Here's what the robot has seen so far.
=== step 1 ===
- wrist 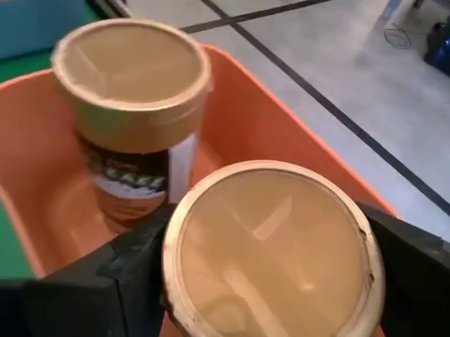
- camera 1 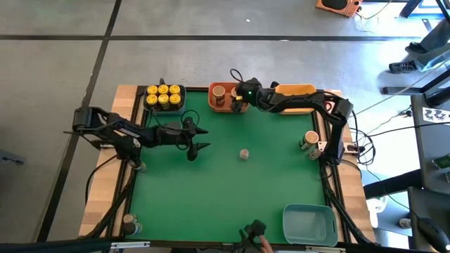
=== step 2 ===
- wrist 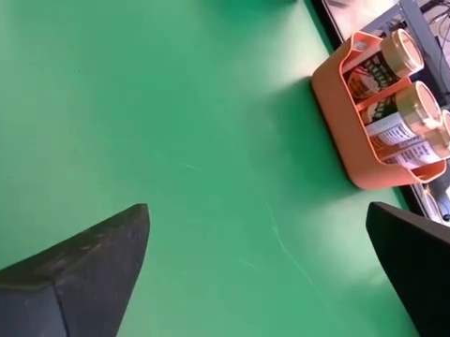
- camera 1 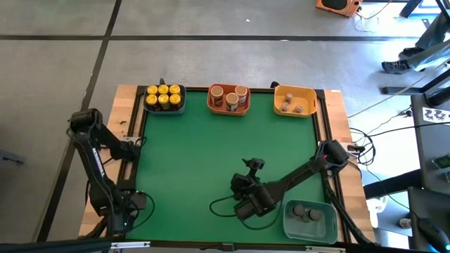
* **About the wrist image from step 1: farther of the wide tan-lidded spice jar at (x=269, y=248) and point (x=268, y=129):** point (x=268, y=129)
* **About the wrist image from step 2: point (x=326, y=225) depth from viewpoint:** 34.2 cm
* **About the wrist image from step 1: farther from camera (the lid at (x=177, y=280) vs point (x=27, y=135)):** point (x=27, y=135)
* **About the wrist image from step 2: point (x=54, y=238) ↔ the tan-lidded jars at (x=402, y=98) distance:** 36.9 cm
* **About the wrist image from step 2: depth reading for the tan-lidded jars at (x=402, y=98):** 34.5 cm
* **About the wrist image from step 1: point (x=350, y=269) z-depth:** 8.2 cm
